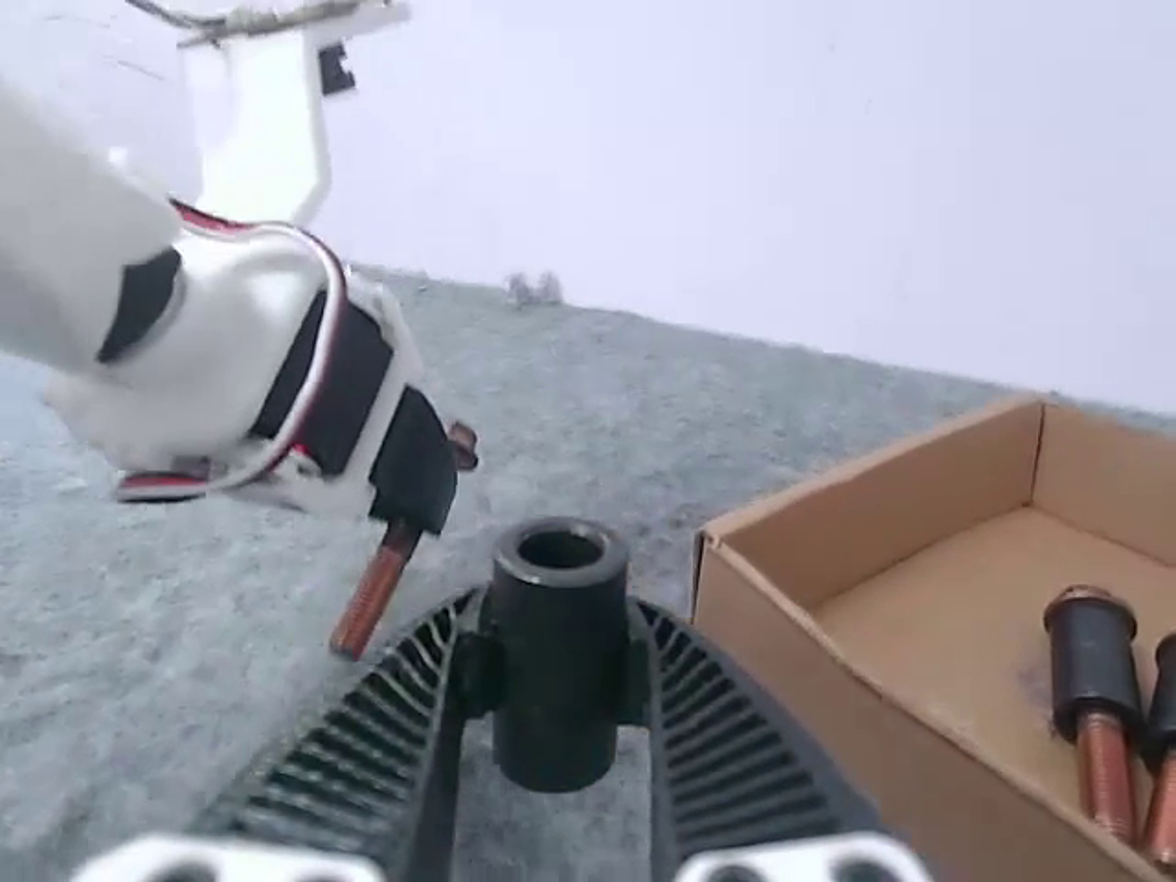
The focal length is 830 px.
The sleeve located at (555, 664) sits 108 millimetres from the camera.
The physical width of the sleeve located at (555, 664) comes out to 17 millimetres.
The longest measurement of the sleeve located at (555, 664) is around 38 millimetres.
